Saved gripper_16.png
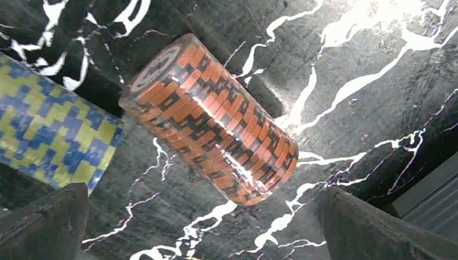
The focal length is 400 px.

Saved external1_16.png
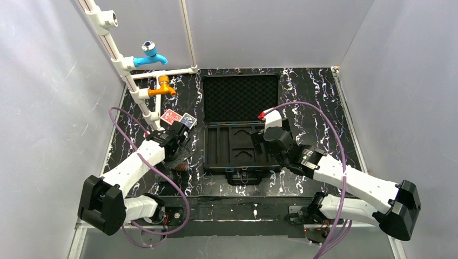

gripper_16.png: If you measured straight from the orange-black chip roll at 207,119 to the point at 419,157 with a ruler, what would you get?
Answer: ~12.6 cm
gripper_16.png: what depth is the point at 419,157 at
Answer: ~20.9 cm
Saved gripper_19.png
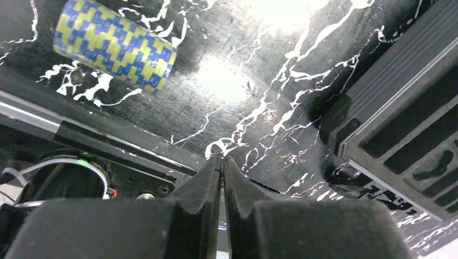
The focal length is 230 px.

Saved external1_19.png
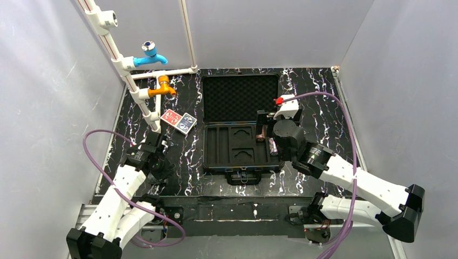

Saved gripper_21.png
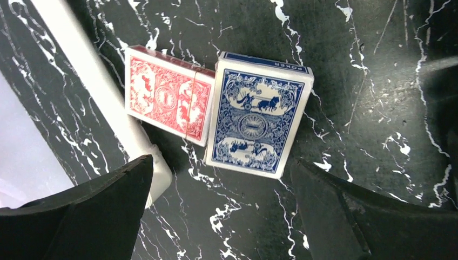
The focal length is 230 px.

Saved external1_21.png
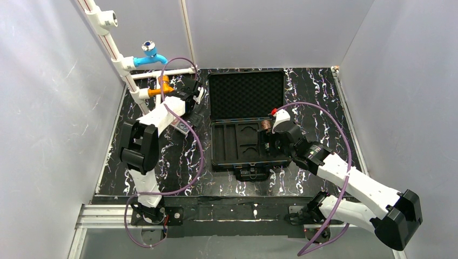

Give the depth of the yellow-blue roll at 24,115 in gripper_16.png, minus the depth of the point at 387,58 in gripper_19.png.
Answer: -6.6 cm
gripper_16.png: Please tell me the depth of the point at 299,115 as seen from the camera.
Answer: ~19.2 cm
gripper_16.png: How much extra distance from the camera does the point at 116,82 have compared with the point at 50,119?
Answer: ~3.0 cm
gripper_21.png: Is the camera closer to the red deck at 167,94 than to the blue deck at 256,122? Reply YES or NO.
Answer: NO
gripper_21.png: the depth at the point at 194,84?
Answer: ~18.9 cm
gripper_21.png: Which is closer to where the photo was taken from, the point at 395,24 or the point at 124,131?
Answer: the point at 395,24
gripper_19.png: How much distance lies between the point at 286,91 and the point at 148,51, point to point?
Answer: ~13.7 cm
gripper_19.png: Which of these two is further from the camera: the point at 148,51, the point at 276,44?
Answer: the point at 276,44
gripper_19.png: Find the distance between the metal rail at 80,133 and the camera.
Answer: ~21.7 cm
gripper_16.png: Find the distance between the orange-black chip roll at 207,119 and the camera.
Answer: ~14.6 cm
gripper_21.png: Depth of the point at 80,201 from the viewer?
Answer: ~7.5 cm
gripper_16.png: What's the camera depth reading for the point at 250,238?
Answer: ~22.9 cm
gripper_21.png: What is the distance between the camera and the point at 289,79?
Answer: ~15.4 cm
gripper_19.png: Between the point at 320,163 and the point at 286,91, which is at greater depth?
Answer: the point at 320,163
